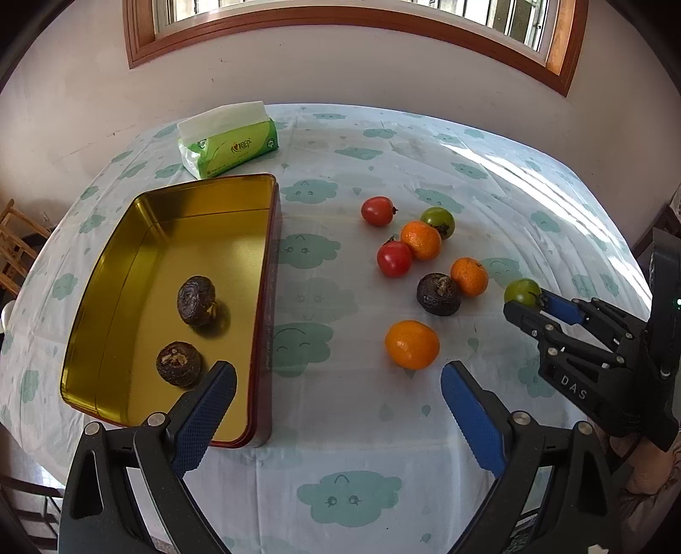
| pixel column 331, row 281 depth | 22.9 centimeters |
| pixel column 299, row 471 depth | 14.3 centimeters |
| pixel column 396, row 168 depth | 34.1 centimeters |
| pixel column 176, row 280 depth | 21.9 centimeters |
